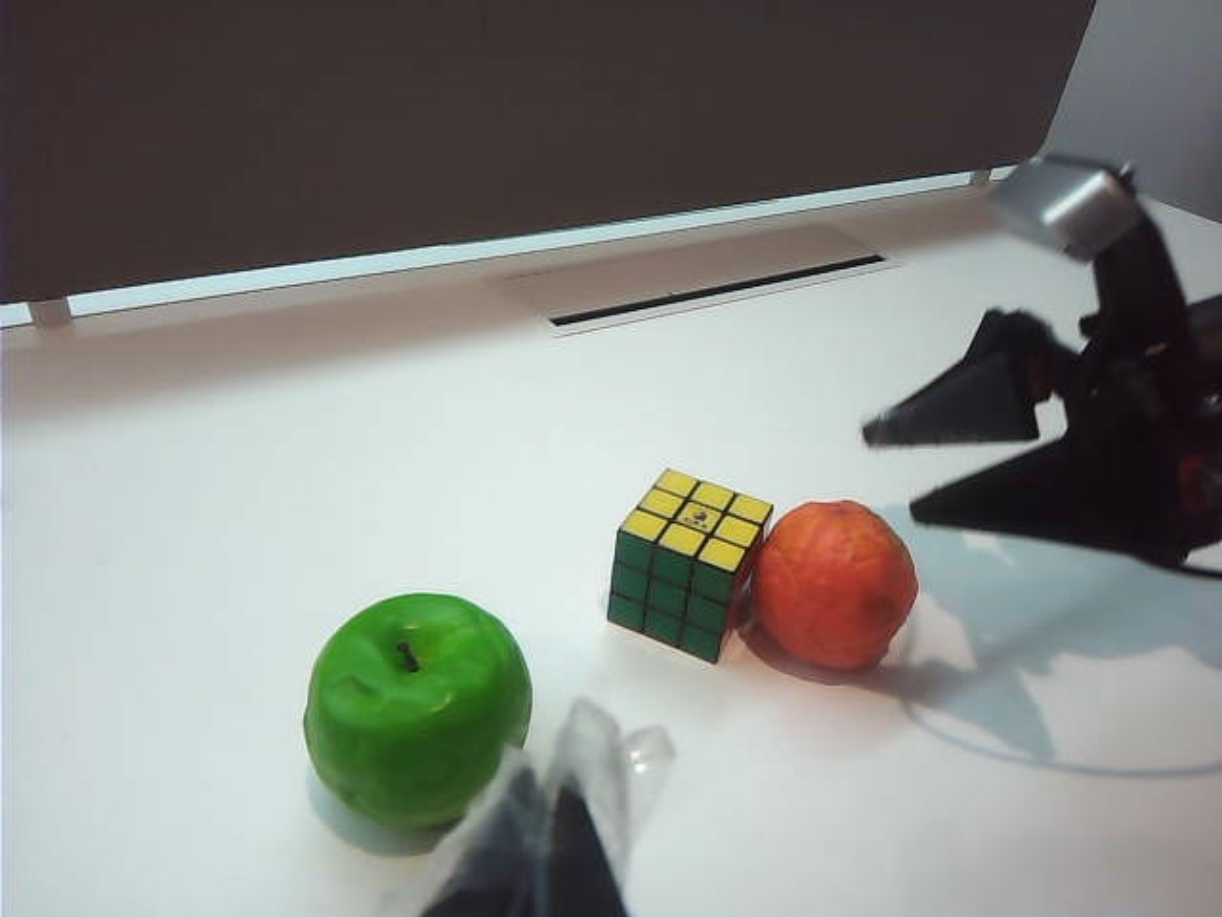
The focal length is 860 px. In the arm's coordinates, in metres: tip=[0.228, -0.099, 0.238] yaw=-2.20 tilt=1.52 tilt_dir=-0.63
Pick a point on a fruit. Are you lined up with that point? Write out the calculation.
Fruit: at (417, 702)
Spot straight below the gripper: below the picture
Error right in the picture: about -0.055 m
Error up in the picture: about 0.139 m
Picture right, in the arm's axes = (cos(yaw), sin(yaw)) = (cos(-2.20), sin(-2.20)) = (-0.589, -0.808)
Picture up, in the arm's axes = (-sin(yaw), cos(yaw)) = (0.808, -0.589)
Move = error right * picture right + error up * picture up = -0.055 * (-0.589, -0.808) + 0.139 * (0.808, -0.589) = (0.145, -0.037) m
Target = tip + move = (0.228, -0.099) + (0.145, -0.037) = (0.373, -0.136) m
Length of the move = sqrt(0.145^2 + (-0.037)^2) = 0.150 m
Lined up (within 0.02 m)? 0.150 >= 0.02, so no
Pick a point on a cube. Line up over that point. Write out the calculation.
Cube: at (690, 543)
Spot straight below the gripper: below the picture
Error right in the picture: about 0.041 m
Error up in the picture: about 0.245 m
Picture right, in the arm's axes = (cos(yaw), sin(yaw)) = (cos(-2.20), sin(-2.20)) = (-0.589, -0.808)
Picture up, in the arm's axes = (-sin(yaw), cos(yaw)) = (0.808, -0.589)
Move = error right * picture right + error up * picture up = 0.041 * (-0.589, -0.808) + 0.245 * (0.808, -0.589) = (0.174, -0.177) m
Target = tip + move = (0.228, -0.099) + (0.174, -0.177) = (0.402, -0.276) m
Length of the move = sqrt(0.174^2 + (-0.177)^2) = 0.248 m
Lined up already (within 0.02 m)? 0.248 >= 0.02, so no
